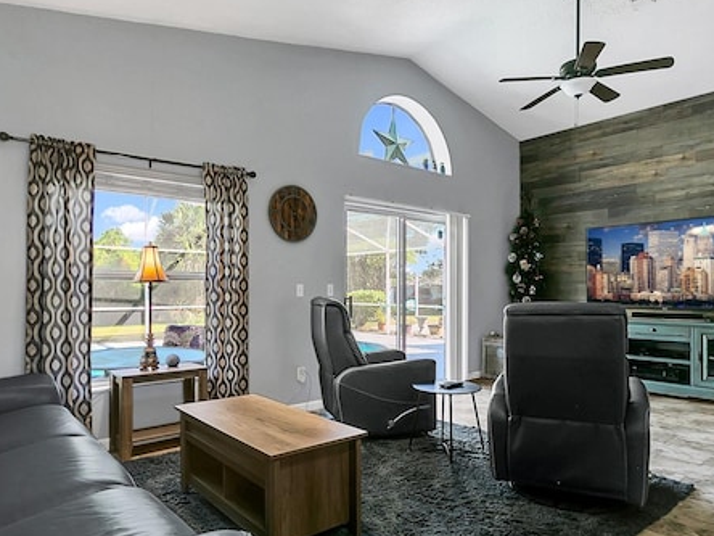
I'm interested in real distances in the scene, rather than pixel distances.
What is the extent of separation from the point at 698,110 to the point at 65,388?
6.53 meters

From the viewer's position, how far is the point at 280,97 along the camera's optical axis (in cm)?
461

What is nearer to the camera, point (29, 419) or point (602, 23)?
point (29, 419)

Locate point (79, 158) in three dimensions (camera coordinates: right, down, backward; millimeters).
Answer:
(-1878, -733, -3518)

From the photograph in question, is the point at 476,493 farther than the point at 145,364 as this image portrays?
No

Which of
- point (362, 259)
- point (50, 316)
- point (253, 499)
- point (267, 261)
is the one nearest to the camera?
point (253, 499)

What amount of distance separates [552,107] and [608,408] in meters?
4.70

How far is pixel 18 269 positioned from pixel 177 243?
1.13 metres

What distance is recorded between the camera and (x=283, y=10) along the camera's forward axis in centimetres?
398

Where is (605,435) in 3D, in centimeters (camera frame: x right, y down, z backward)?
(122, 83, -250)

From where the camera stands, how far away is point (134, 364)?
3958mm

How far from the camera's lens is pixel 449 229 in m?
6.24

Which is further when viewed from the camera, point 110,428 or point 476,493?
point 110,428

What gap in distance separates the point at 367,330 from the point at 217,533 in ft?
14.6

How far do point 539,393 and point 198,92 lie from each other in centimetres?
336

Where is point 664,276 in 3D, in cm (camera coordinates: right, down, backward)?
(337, 10, -564)

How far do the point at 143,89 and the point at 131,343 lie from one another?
1.91 meters

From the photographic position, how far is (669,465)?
3.30m

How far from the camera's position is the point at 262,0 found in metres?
3.78

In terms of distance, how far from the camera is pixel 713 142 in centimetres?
552

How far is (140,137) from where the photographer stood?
152 inches

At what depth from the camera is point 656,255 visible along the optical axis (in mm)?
5706

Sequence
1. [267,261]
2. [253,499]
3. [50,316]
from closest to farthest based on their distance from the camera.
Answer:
[253,499] < [50,316] < [267,261]
